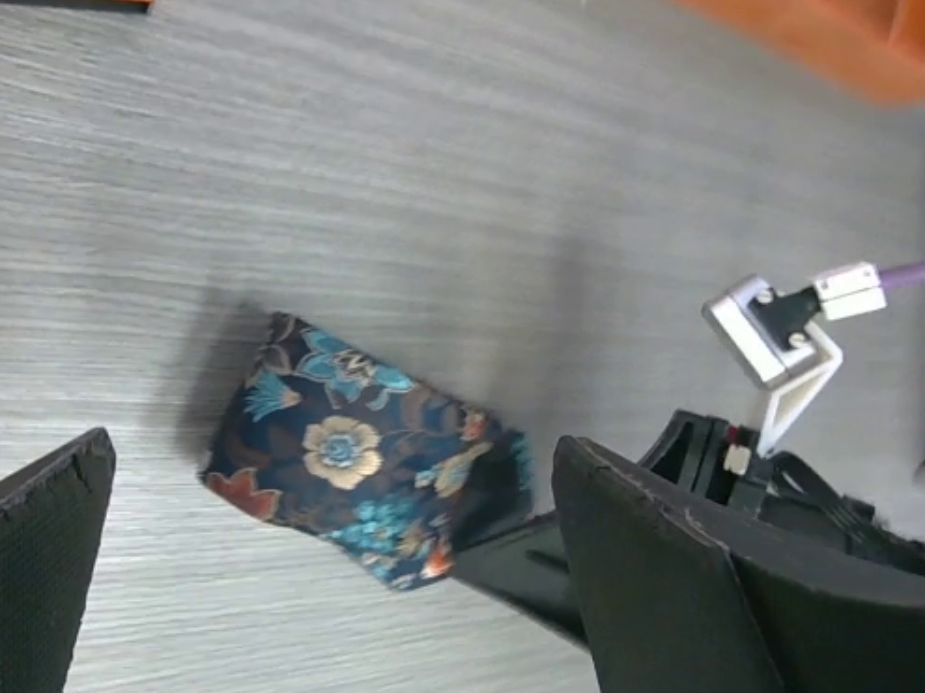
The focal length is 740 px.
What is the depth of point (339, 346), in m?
0.252
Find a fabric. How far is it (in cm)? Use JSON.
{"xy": [337, 449], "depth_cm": 24.7}
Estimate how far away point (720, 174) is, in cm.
41.3
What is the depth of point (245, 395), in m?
0.255
